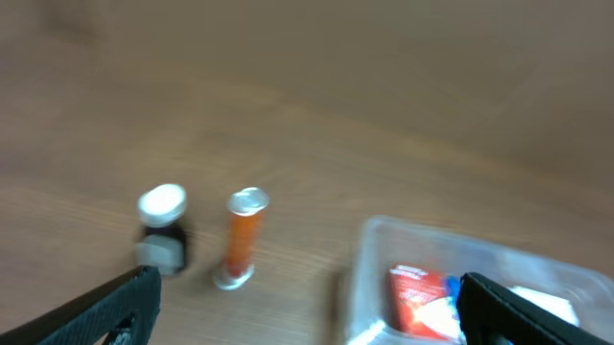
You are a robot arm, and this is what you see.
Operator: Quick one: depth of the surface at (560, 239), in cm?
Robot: approximately 57 cm
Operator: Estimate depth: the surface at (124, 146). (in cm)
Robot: approximately 46 cm
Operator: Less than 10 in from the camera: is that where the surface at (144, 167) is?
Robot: no
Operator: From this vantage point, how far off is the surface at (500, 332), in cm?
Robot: approximately 8 cm
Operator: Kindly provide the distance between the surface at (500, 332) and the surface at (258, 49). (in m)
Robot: approximately 0.63 m
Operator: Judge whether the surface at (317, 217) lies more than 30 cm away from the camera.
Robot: yes
